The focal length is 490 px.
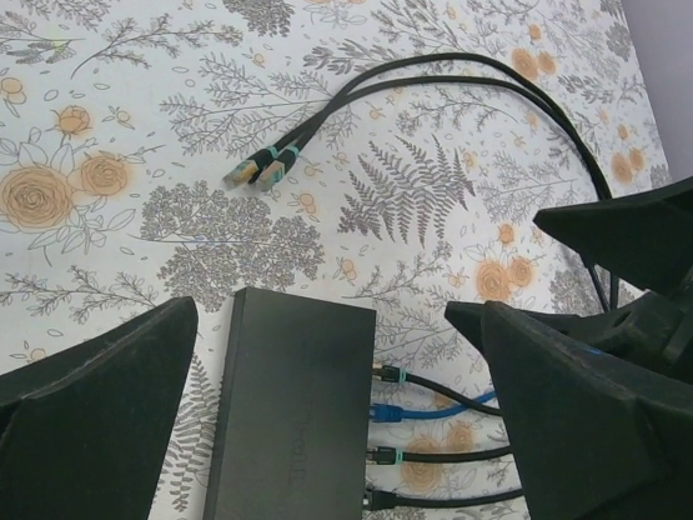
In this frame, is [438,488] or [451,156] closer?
[438,488]

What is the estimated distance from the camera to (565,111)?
564 millimetres

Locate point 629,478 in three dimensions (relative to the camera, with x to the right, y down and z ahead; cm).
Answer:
(4.3, 3.3, 7.5)

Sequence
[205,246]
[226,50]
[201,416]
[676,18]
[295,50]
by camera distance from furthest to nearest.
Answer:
[676,18]
[295,50]
[226,50]
[205,246]
[201,416]

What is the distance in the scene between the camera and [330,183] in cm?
38.9

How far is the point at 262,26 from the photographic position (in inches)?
15.24

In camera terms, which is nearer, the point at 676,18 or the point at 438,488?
the point at 438,488

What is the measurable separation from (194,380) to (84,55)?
8.85 inches

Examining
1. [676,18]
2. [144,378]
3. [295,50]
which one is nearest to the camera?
[144,378]

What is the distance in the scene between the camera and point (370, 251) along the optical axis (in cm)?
39.5

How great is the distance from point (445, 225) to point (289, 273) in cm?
15.9

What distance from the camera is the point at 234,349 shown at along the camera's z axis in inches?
12.07

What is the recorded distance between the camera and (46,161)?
0.966 ft

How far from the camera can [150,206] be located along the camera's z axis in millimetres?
319

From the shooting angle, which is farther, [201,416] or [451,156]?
[451,156]

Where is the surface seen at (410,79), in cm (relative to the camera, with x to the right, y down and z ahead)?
(5.8, -16.4, 44.4)

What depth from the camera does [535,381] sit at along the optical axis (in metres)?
0.111

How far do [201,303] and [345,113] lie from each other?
0.199 metres

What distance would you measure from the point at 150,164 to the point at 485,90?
0.344 meters

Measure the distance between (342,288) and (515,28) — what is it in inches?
15.12

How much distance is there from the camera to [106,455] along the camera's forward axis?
0.096m

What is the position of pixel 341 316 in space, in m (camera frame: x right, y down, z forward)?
(-0.003, 0.040, 0.343)

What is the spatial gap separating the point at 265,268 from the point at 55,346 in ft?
0.453
